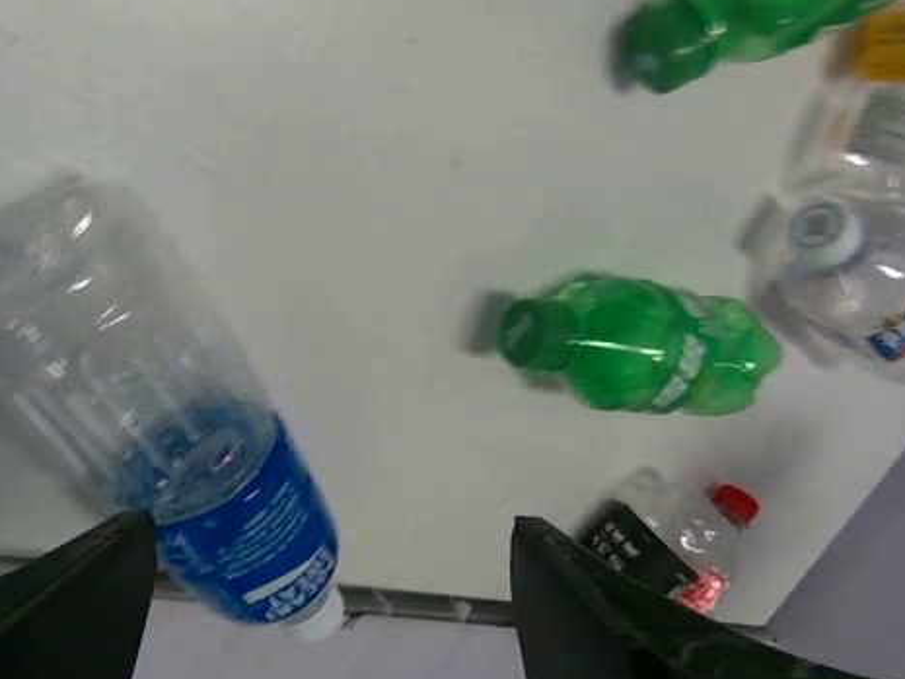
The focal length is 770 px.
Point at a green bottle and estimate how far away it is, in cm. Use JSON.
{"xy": [641, 347], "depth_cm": 33.0}
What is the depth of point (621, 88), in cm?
31.5
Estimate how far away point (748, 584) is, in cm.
68.9
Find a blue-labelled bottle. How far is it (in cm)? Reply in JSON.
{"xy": [84, 327], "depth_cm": 25.3}
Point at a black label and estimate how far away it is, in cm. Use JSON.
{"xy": [619, 537], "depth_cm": 46.1}
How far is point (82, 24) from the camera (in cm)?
20.8
